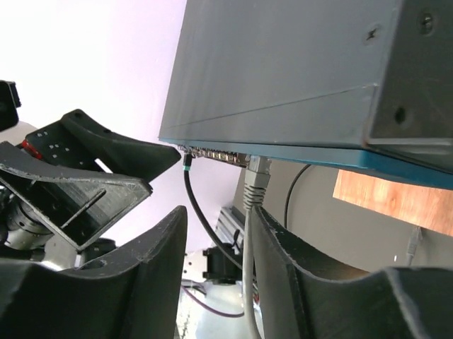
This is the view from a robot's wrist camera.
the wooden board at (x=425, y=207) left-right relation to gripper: right
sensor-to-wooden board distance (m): 0.35
